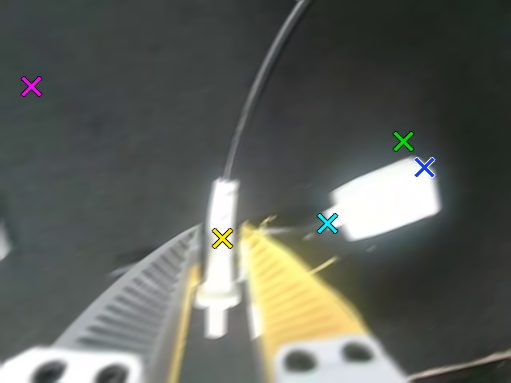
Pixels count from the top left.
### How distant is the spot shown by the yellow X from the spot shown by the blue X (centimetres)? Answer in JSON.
{"answer_cm": 12.7}

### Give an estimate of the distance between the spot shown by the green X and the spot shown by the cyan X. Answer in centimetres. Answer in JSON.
{"answer_cm": 6.2}

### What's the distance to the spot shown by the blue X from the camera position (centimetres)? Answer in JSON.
{"answer_cm": 19.9}

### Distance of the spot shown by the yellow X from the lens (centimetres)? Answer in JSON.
{"answer_cm": 13.5}

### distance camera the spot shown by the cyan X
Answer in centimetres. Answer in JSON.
{"answer_cm": 21.7}

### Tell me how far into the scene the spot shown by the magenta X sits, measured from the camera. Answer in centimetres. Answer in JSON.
{"answer_cm": 18.9}

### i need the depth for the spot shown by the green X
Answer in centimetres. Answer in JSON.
{"answer_cm": 20.1}

